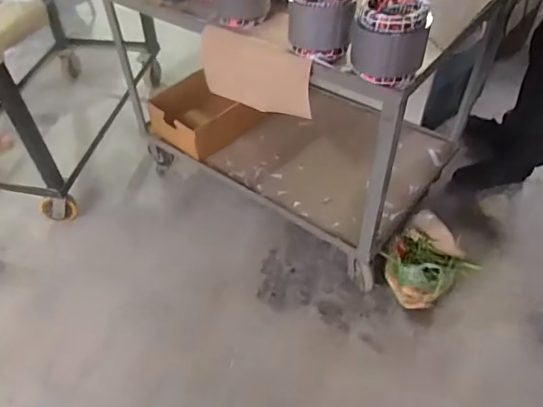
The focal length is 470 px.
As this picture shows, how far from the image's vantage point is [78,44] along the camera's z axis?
90.24 inches

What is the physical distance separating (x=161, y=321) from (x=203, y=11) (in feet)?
3.28

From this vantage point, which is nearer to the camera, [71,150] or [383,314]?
[383,314]

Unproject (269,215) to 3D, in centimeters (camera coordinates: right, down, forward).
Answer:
(-1.6, 4.4, 168.8)

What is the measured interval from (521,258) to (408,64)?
0.88 m

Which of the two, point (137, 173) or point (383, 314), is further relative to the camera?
point (137, 173)

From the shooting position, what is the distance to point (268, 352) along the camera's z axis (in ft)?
4.87

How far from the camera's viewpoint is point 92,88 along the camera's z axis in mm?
2289

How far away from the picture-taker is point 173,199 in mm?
1918

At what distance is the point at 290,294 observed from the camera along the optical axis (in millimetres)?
1629

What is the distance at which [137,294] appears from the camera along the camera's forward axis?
1.71 m

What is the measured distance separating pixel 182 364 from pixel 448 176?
1149mm

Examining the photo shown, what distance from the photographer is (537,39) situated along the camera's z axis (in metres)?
1.64

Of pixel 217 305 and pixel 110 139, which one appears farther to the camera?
pixel 110 139

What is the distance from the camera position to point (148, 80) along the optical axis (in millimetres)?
2235

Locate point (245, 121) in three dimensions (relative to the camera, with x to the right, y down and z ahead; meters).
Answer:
(-0.106, -0.305, 1.752)

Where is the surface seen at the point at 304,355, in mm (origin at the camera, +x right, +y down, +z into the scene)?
(90, 461, 1467)

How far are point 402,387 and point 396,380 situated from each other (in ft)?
0.07

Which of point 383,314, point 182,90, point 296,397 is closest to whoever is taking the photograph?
point 296,397

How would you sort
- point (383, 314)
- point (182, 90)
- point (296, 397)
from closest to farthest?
point (296, 397), point (383, 314), point (182, 90)

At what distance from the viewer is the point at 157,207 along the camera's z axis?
193.5cm

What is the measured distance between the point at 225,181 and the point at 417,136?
2.292ft

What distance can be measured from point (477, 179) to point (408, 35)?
4.235ft
